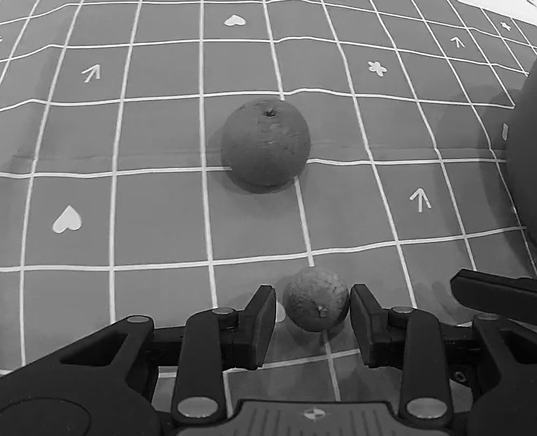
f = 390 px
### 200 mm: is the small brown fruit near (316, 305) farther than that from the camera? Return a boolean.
false

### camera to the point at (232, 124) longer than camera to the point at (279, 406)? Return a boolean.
true

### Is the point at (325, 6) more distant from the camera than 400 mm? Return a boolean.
false

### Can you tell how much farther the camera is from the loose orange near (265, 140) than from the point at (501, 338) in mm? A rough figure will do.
around 98 mm

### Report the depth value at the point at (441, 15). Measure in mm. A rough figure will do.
around 301 mm

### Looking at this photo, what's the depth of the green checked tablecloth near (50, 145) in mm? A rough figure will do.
around 191 mm

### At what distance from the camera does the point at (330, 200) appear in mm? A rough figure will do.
around 201 mm

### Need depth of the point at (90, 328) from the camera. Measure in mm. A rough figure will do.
around 158 mm

